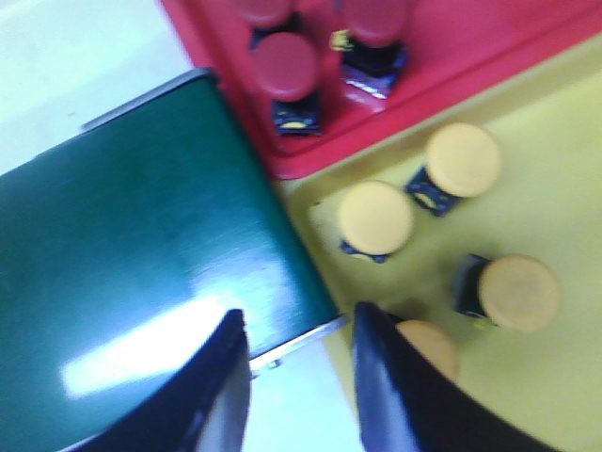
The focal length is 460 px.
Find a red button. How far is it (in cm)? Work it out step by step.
Pixel: (285, 60)
Edge pixels: (286, 32), (286, 101)
Size in pixels = 101 - 32 = 69 px
True size ~ 3.8 cm
Distance = focal length * true size / size in pixels = 460 * 3.8 / 69 = 25.3 cm
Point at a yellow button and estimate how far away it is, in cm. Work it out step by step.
Pixel: (463, 153)
Edge pixels: (464, 123), (464, 197)
Size in pixels = 197 - 123 = 74 px
True size ~ 3.8 cm
Distance = focal length * true size / size in pixels = 460 * 3.8 / 74 = 23.6 cm
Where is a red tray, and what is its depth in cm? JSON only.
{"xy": [467, 44], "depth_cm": 32.2}
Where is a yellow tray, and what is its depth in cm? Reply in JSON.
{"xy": [540, 379], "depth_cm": 29.2}
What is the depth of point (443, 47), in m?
0.323
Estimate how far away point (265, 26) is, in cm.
25.8
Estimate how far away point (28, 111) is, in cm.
34.3
